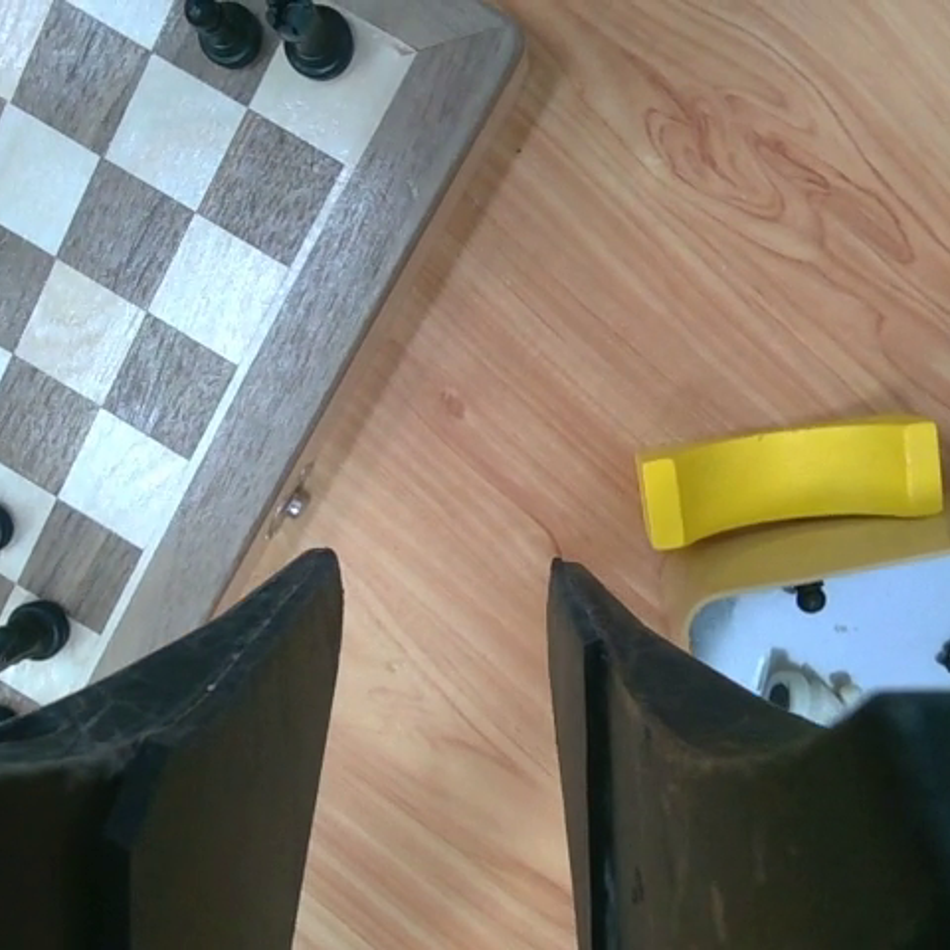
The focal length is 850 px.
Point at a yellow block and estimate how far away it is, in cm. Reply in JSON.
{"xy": [857, 466], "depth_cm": 22.6}
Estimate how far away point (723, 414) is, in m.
0.244
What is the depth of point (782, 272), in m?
0.236
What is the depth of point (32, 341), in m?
0.238
